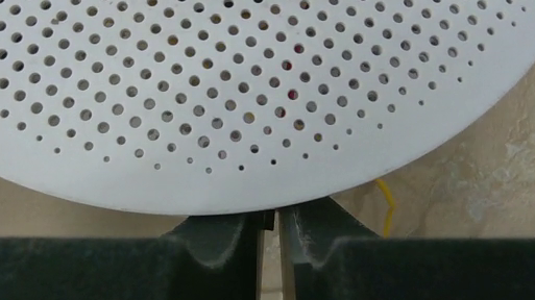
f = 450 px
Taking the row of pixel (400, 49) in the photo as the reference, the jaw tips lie below it.
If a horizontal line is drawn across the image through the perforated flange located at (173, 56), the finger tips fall below it.
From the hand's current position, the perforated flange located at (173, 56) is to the left.
